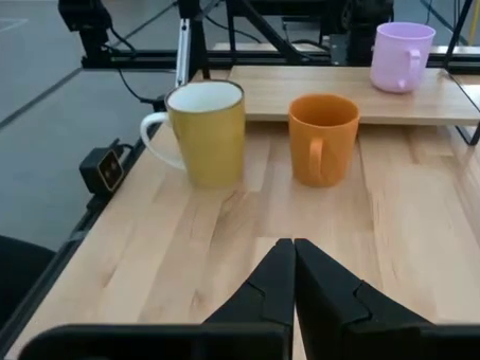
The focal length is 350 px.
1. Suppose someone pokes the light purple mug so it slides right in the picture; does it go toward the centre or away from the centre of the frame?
away from the centre
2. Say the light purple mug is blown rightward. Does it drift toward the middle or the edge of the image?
the edge
